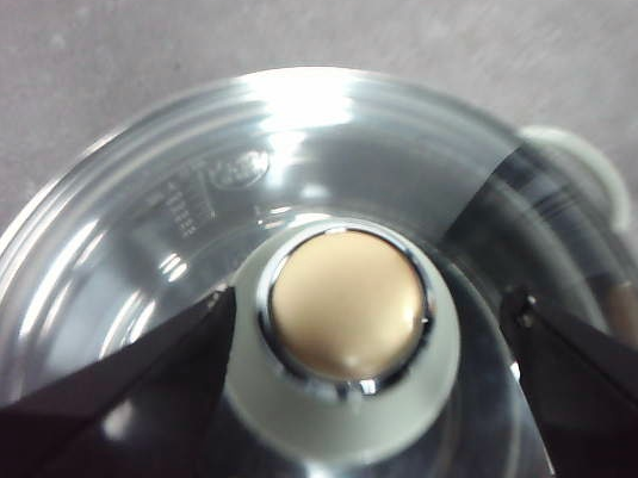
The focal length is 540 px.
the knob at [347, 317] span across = 4.0 cm
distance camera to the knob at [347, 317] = 13.7 cm
